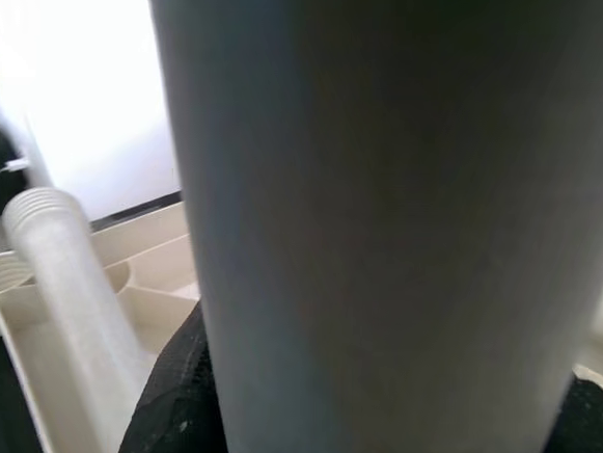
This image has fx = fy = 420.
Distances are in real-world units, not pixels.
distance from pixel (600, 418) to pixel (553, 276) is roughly 2.6cm
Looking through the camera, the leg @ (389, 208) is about 5.1cm away.
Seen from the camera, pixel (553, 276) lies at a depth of 5.5cm.
